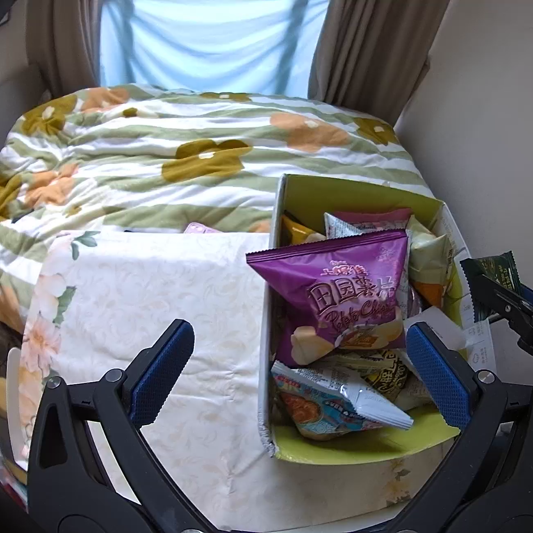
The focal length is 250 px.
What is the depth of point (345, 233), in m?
0.274
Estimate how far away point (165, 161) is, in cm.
69.5
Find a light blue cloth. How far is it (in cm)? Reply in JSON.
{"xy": [197, 45], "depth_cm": 88.1}
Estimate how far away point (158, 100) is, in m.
0.817
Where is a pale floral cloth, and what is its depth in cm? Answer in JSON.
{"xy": [111, 291], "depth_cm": 29.1}
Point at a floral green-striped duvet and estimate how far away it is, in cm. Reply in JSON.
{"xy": [140, 158], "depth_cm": 69.1}
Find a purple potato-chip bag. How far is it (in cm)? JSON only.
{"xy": [336, 287], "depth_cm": 18.8}
